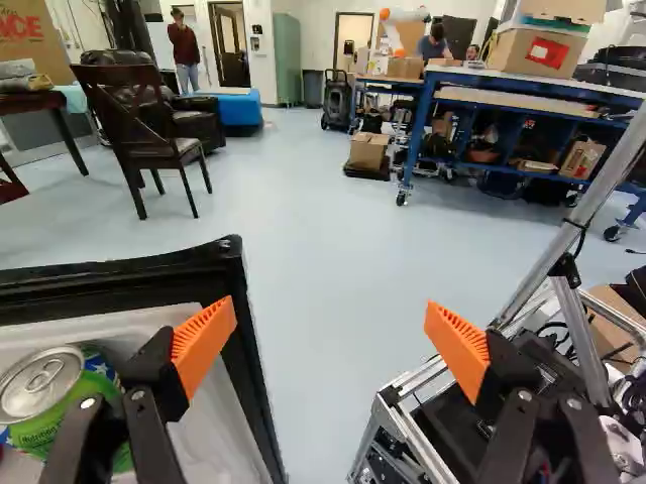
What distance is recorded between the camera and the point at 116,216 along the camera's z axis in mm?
1700

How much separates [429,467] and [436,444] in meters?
0.06

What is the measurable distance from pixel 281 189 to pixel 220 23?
666.9 cm

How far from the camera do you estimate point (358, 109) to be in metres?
4.17

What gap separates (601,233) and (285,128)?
14.761ft

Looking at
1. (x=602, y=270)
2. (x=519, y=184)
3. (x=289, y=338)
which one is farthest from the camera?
(x=519, y=184)

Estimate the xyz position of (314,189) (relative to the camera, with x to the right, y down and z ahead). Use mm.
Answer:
(-186, -592, 2303)

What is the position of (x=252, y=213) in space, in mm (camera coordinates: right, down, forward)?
(-622, -290, 1851)

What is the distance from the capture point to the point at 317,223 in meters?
1.79

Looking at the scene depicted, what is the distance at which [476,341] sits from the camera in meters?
0.13

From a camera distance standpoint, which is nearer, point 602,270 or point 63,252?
point 63,252

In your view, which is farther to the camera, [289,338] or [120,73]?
[120,73]

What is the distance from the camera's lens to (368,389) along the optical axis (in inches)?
34.44

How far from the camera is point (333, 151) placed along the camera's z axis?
3.38 metres

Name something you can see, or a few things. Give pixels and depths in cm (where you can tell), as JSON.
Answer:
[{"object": "dark chair", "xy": [136, 132], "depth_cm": 147.3}, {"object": "blue workbench", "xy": [506, 87], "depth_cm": 158.0}, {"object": "green can", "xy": [50, 394]}]

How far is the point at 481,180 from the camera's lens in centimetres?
257.1

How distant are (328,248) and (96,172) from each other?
2538 mm

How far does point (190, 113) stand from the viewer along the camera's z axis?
2.58 meters
